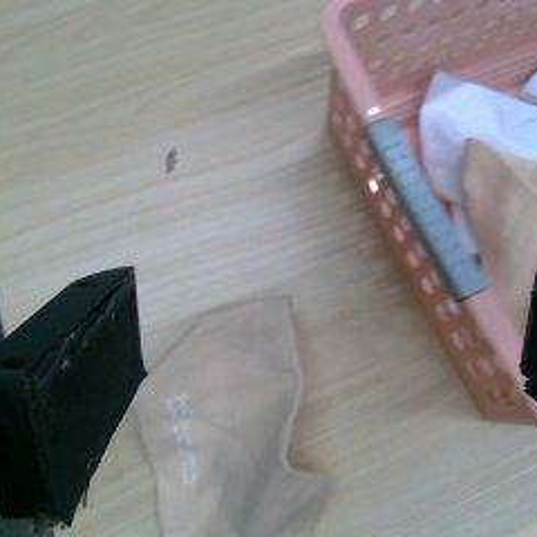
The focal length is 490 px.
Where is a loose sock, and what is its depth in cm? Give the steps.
Position in the image: (224, 426)
Endpoints: (145, 447), (296, 413)
Apparent span = sqrt((296 - 145)^2 + (447 - 413)^2) = 155 px
Real span ≈ 7.6 cm
Depth = focal length * real span / apparent span = 490 * 7.6 / 155 = 24.0 cm
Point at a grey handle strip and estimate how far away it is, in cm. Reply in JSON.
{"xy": [426, 211], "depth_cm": 18.8}
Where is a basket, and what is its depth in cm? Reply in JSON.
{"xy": [399, 240], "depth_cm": 25.3}
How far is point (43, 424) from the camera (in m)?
0.063
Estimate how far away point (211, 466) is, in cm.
23.6
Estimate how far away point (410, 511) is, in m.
0.233
